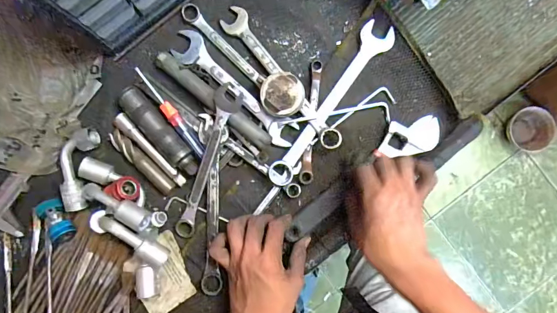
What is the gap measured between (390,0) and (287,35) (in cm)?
14.3

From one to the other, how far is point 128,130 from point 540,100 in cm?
128.8

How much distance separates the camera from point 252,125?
0.462 metres

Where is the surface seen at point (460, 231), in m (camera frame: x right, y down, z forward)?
(0.599, 0.247, 1.224)

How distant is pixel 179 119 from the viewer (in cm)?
45.8

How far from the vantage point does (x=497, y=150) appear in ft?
4.071

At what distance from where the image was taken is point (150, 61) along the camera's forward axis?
48.3 centimetres

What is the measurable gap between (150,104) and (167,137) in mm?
46

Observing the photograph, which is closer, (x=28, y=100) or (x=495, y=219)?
(x=28, y=100)

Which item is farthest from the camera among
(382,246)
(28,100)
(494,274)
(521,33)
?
(494,274)

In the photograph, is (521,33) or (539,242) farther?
(539,242)

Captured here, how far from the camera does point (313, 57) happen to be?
0.490m

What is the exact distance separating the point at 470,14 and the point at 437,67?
0.082 metres

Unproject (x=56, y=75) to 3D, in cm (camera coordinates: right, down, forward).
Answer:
(-27.8, -10.2, 45.7)

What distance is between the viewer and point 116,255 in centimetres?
46.2

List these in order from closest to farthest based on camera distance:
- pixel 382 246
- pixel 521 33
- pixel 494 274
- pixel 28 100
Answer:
1. pixel 382 246
2. pixel 28 100
3. pixel 521 33
4. pixel 494 274

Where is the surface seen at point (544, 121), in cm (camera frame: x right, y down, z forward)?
(83.2, -11.1, 117.7)

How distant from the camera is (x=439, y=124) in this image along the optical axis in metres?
0.476

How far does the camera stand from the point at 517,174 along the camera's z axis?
1.235 metres

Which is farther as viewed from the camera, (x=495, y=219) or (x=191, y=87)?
(x=495, y=219)

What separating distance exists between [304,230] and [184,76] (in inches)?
9.83

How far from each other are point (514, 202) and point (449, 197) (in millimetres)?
217

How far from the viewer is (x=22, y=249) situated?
47.0cm
